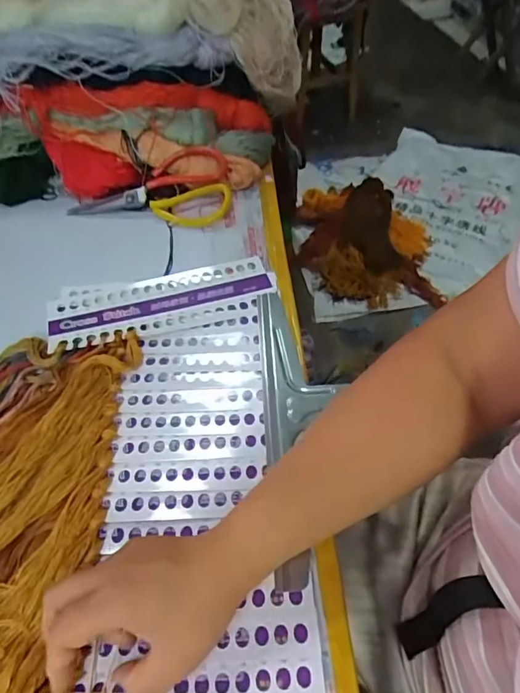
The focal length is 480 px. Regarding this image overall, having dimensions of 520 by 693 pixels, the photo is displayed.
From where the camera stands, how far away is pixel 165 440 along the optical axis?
1.408 feet

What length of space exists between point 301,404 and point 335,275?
941 millimetres

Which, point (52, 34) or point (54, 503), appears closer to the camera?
point (54, 503)

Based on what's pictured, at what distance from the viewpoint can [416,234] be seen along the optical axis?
4.870 feet

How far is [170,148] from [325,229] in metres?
0.882

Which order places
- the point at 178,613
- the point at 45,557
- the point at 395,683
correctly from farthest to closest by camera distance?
1. the point at 395,683
2. the point at 45,557
3. the point at 178,613

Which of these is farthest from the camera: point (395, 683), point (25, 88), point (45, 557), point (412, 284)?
point (412, 284)

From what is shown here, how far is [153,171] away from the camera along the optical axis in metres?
0.633

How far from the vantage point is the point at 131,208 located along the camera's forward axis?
62.3 centimetres

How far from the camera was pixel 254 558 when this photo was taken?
313 mm

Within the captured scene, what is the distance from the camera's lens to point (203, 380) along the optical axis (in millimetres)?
462

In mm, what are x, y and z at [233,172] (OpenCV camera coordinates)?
(-35, -236, 654)

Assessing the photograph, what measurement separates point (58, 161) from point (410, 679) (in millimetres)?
694

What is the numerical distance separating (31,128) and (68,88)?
2.80 inches

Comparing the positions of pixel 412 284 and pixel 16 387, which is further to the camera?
pixel 412 284

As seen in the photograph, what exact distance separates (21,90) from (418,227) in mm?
1198

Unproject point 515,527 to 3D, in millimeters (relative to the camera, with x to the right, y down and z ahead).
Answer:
(150, 106, 284)

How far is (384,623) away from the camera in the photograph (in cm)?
42.1

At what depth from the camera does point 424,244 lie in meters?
1.470

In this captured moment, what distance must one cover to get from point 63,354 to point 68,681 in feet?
0.884

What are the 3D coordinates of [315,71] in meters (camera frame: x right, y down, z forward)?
(0.216, -1.079, 1.890)

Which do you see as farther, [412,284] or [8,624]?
[412,284]

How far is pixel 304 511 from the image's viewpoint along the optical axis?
324mm
